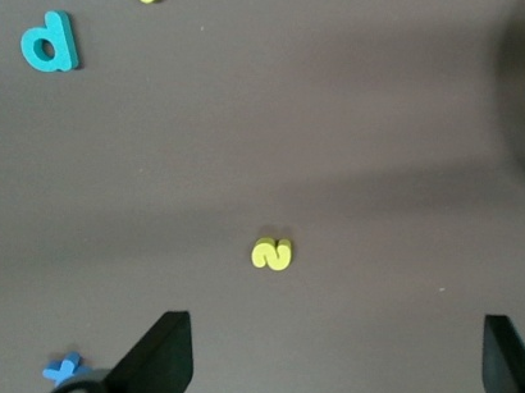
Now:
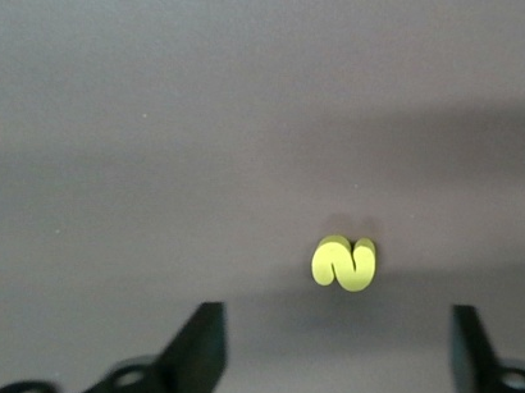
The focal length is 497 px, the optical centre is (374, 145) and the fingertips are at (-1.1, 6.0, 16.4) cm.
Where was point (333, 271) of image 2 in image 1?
[265, 259]
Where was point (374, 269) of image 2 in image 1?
[290, 256]
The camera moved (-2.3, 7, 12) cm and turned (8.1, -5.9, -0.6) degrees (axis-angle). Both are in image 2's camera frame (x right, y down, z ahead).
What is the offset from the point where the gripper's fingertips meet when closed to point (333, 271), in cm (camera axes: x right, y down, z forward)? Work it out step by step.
In image 1: (265, 259)
Lens distortion: small
Without the rotation = (265, 259) rotated by (-8.1, 5.9, 0.6) degrees = (313, 332)
Disparity in y = 332 − 271 = 61 px
Pixels from centre = 332 − 145 = 187 px
Depth = (focal length × move down − pixels from centre × move ahead) / disparity = (497 × 7 − 187 × 12) / 61 = (3479 − 2244) / 61 = 1235 / 61 = 20.2 cm
Right of the camera = (x − centre x) × depth / focal length = (333 − 374) × 20.2 / 497 = -1.7 cm
Down from the camera = (y − centre y) × depth / focal length = (271 − 145) × 20.2 / 497 = 5.1 cm
Offset = (right, down, depth) − fingertips = (-1.7, 5.1, 20.2) − (-1.1, 6.0, 16.4) = (-0.6, -0.9, 3.8) cm
Would the fingertips close on that exact spot? no
